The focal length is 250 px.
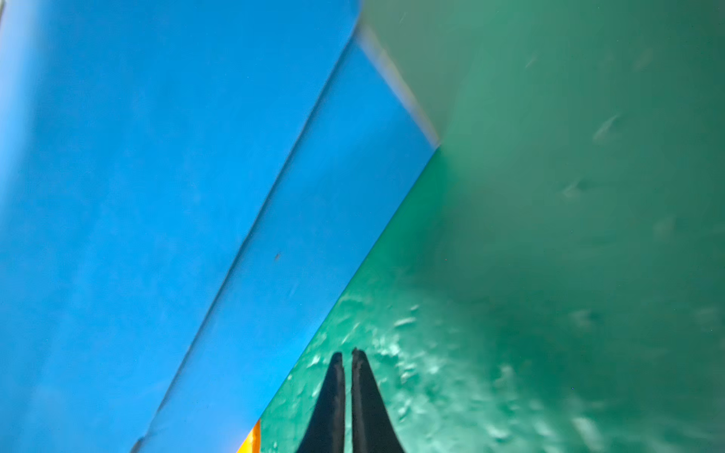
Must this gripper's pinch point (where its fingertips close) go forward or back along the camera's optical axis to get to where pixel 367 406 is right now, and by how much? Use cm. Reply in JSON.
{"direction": "back", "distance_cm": 2.5}

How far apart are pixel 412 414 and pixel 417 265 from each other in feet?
0.209

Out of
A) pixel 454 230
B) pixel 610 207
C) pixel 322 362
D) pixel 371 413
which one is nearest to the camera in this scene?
pixel 371 413

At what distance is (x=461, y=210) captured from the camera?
11.8 cm

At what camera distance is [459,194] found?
4.69 inches

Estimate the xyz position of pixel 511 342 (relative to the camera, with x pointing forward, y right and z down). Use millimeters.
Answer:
(101, 63, 44)

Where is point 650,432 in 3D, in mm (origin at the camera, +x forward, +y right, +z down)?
(78, 92, 60)

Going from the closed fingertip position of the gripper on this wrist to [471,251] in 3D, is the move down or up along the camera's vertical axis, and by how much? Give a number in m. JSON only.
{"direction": "up", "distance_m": 0.039}

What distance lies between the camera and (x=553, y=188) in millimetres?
99

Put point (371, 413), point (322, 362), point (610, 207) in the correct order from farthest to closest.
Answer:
point (322, 362), point (610, 207), point (371, 413)

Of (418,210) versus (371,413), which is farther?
(418,210)

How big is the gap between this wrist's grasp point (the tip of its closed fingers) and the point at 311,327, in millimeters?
59

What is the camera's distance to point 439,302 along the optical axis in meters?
0.118

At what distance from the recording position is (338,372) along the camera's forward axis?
0.083m

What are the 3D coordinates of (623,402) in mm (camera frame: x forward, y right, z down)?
(82, 88, 54)

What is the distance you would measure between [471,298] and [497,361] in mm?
24

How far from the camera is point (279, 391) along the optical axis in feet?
0.546

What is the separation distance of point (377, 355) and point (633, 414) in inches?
3.62

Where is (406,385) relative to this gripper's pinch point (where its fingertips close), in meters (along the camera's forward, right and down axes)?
(0.026, 0.025, 0.021)

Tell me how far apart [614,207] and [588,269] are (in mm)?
22

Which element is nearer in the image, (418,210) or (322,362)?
(418,210)

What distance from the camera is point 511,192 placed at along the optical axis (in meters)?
0.107

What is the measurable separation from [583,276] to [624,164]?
0.039 meters

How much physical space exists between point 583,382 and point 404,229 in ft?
0.278

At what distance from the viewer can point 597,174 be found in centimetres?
9.2

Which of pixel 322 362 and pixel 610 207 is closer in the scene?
pixel 610 207

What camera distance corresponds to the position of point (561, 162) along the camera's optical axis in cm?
9.8
